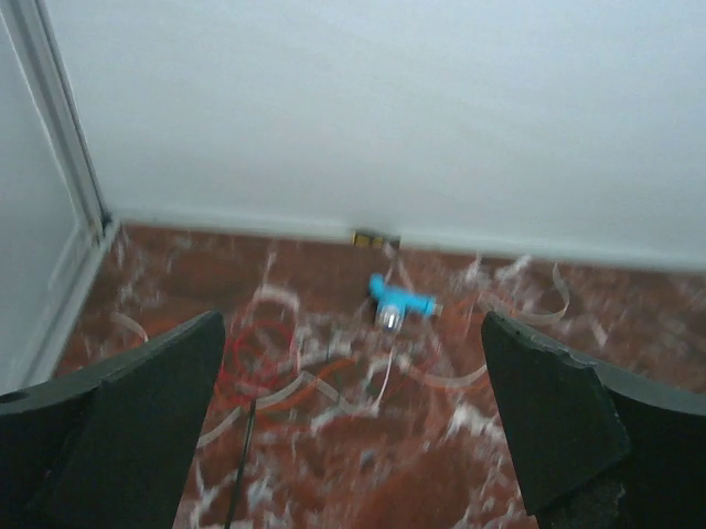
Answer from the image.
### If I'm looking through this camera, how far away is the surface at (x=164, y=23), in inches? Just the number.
18.3

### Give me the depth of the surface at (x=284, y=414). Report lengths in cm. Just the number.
48.4

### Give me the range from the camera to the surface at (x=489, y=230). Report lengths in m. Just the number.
0.740

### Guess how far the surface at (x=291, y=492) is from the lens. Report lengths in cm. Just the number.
43.3

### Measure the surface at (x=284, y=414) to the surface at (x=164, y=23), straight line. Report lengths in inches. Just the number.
17.7

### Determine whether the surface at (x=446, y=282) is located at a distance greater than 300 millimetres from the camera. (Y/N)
Y.

